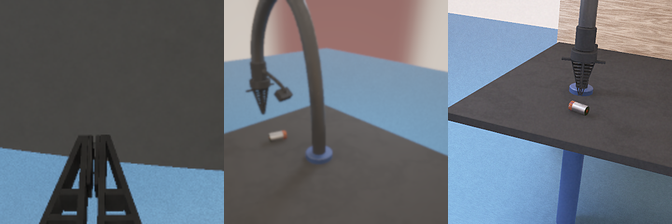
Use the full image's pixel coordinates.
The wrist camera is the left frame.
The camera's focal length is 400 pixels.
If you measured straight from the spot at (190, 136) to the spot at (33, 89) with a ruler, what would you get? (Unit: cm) 11.4cm.
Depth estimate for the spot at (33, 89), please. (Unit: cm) 24.9cm.
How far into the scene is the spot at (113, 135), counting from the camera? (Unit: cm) 27.9cm.
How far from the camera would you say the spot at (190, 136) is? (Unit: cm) 28.1cm.
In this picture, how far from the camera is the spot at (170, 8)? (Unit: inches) 8.2in.
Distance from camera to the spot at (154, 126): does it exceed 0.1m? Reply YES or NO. YES.
